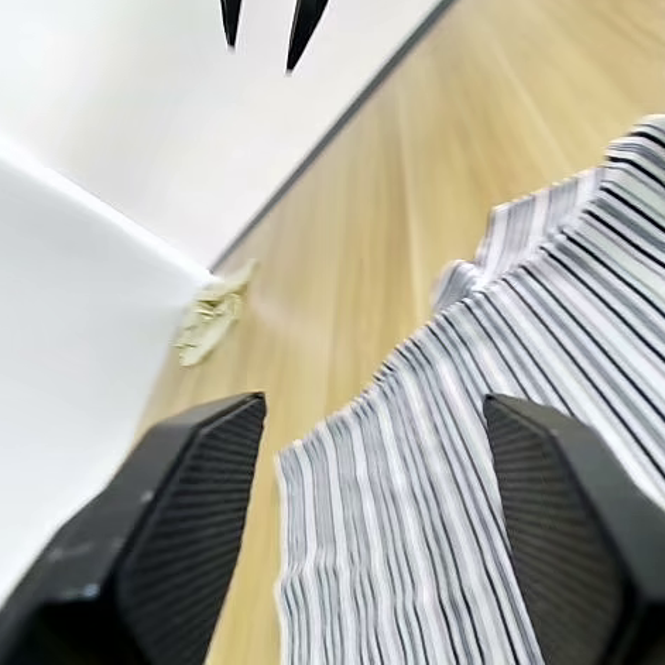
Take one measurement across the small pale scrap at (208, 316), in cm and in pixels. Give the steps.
Physical size ≈ 24.6 cm
Endpoints: (177, 357), (252, 262)
Apparent size = √((252 - 177)² + (357 - 262)²) = 121 px
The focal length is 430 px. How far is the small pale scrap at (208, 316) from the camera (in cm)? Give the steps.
Distance from the camera = focal length · physical size / apparent size = 430 · 24.6 / 121 = 87.4 cm
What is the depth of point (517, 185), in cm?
37.5
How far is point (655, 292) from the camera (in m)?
0.242
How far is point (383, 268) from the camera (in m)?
0.468
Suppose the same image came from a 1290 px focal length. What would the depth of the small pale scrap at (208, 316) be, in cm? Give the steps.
Distance from the camera = focal length · physical size / apparent size = 1290 · 24.6 / 121 = 262.3 cm
